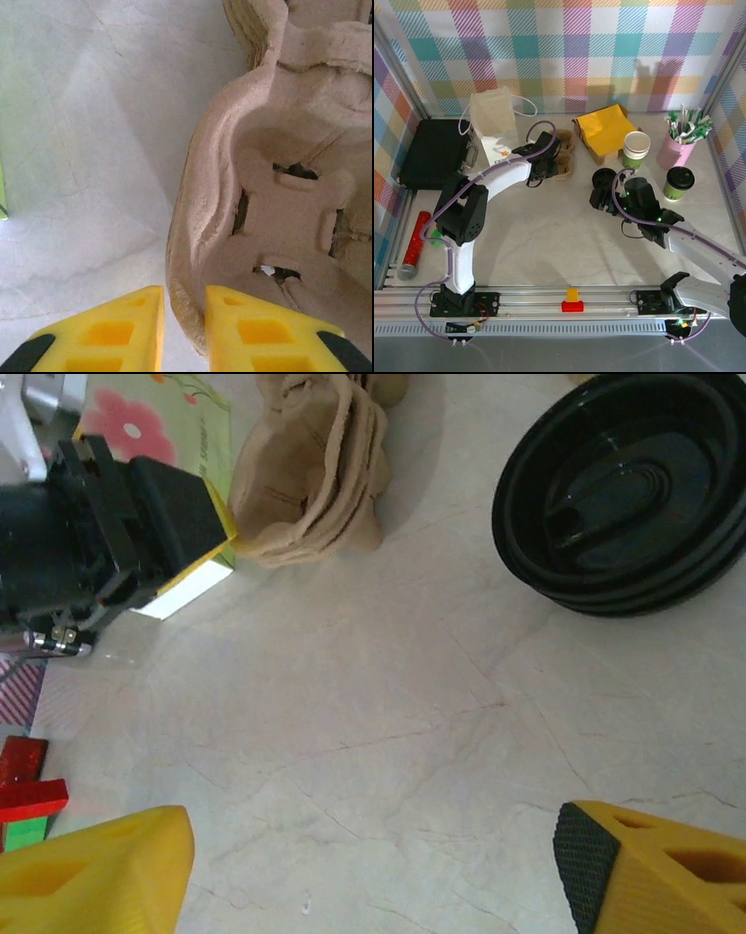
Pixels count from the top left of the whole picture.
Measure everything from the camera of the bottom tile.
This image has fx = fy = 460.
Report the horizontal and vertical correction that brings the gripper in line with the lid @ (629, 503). Right by 0.098 m / up by 0.048 m
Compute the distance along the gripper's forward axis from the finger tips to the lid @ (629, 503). 0.114 m
